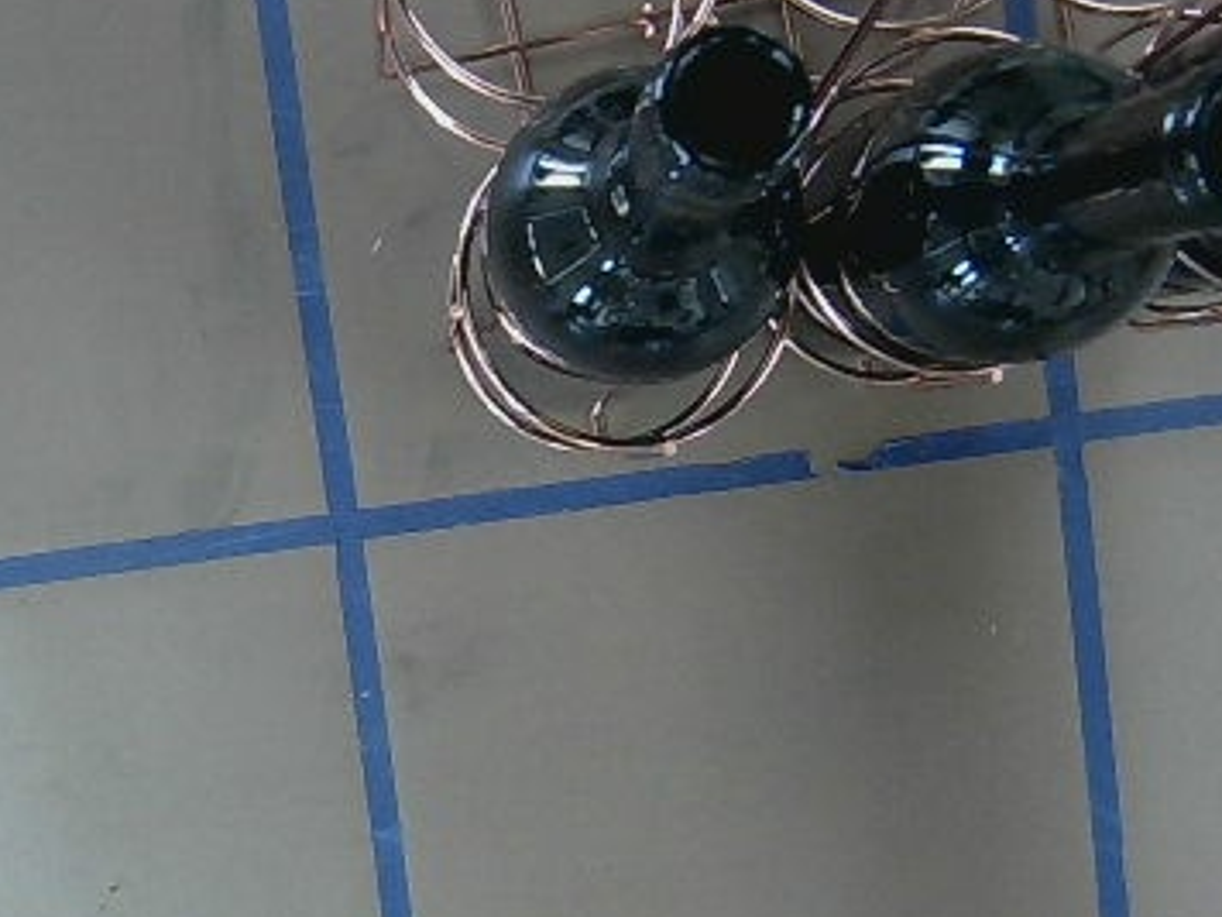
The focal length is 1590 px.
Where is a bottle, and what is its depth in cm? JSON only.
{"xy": [1021, 204], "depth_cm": 33.1}
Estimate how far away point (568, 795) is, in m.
0.528
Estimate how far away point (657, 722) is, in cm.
52.6
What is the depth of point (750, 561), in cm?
52.2
